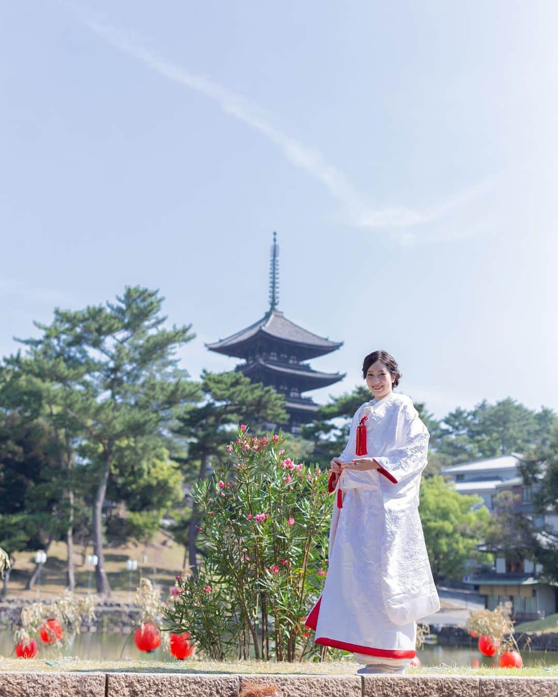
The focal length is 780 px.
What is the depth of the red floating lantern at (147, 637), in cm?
650.4
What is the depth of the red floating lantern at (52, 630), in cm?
760.9
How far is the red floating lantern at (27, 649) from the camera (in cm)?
622.7
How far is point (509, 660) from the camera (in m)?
5.66
